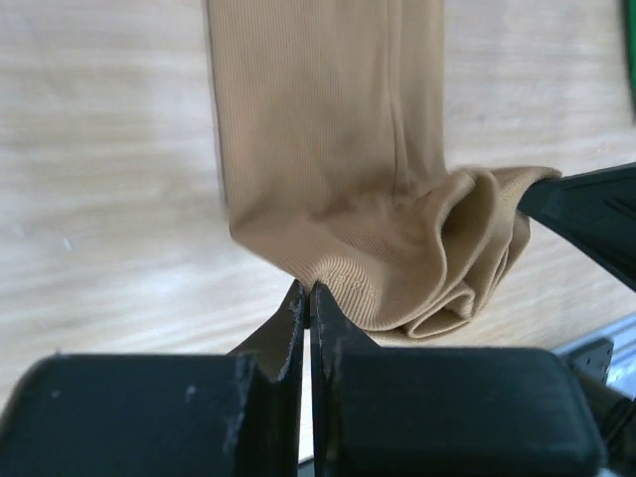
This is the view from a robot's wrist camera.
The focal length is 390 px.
1. the camera and the spot at pixel <189, 73> less than 10 cm apart?
No
2. how far apart the spot at pixel <189, 73> and the spot at pixel <462, 414>
Reply in plain English.
Roughly 20.5 cm.
3. what is distance between the spot at pixel <99, 253> and the spot at pixel <581, 220>
Reply in plain English.
Somewhere around 22.9 cm.
4. Does the spot at pixel <335, 195> or the spot at pixel <581, 220> sit farther from the camera? Reply in plain English.
The spot at pixel <335, 195>, it's more distant.
5. In this picture, how far from the camera is the spot at pixel <533, 66>? Reply in plain English.
The depth is 30.1 cm.
6. Estimate how far the spot at pixel <43, 253> lies from the spot at pixel <533, 66> in the physical scene. Reply in plain English.
I'd say 35.1 cm.
7. Determine whether the spot at pixel <462, 414> or the spot at pixel <43, 253> is closer to the camera. Reply in plain English.
The spot at pixel <462, 414>, it seems.
